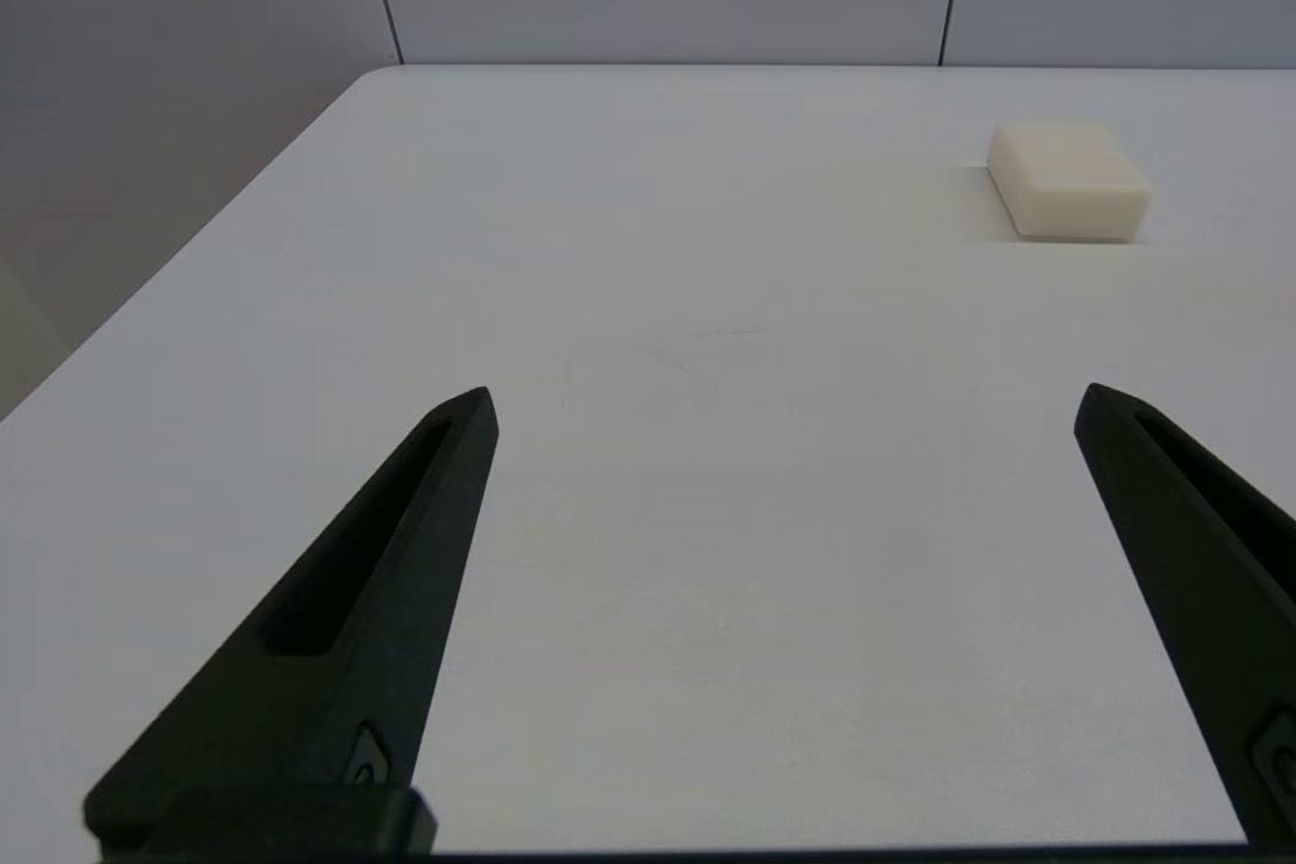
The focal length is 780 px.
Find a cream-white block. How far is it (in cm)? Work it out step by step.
Location: (1069, 181)
Edge pixels: (992, 179), (1150, 185)
Size in pixels = √((1150 - 992)² + (185 - 179)²) = 158 px
Real size ≈ 7.6 cm
Depth = focal length · real size / size in pixels = 780 · 7.6 / 158 = 37.5 cm
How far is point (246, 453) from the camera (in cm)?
27.5
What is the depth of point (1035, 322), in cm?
33.5
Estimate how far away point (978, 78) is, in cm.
55.3
